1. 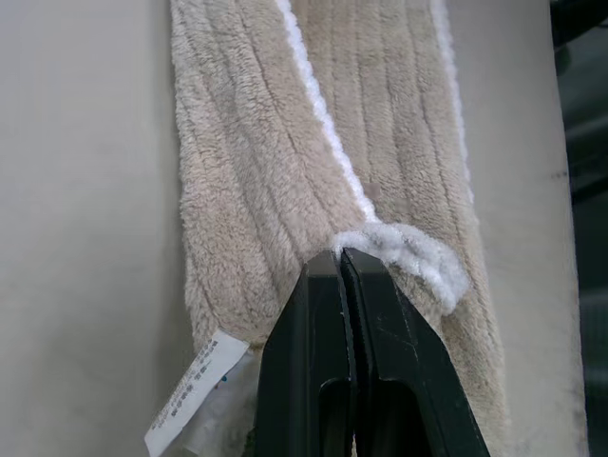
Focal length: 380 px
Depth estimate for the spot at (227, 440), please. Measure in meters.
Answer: Roughly 0.083 m from the viewpoint.
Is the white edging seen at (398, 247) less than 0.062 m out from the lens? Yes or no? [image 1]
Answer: No
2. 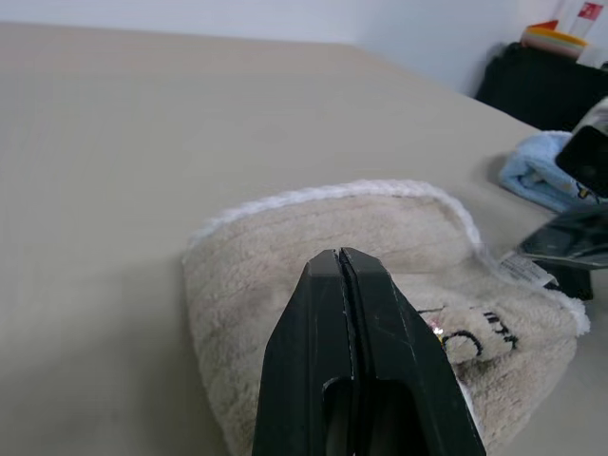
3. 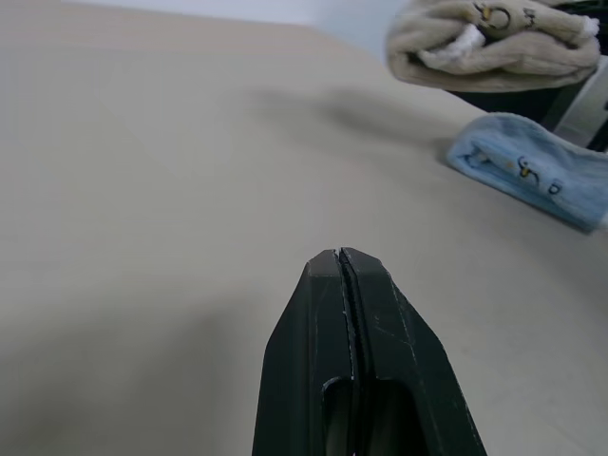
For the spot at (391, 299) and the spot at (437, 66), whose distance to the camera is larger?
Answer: The spot at (437, 66) is further away.
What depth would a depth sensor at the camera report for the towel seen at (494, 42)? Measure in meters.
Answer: That's 0.257 m.
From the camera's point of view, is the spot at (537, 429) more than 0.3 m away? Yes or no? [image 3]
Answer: No
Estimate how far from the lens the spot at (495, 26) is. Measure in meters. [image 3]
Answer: Around 0.254 m.
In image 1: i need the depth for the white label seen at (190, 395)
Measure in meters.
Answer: The white label seen at (190, 395) sits about 0.084 m away.
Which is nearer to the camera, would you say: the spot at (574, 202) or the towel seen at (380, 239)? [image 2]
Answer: The towel seen at (380, 239) is closest.
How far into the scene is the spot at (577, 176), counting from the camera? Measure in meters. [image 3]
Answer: Maybe 0.337 m.
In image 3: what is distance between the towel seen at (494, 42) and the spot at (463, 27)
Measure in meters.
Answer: roughly 0.024 m
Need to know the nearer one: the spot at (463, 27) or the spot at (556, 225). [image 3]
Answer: The spot at (463, 27) is closer to the camera.
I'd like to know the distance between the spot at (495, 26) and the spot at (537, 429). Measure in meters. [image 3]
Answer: My estimate is 0.247 m.
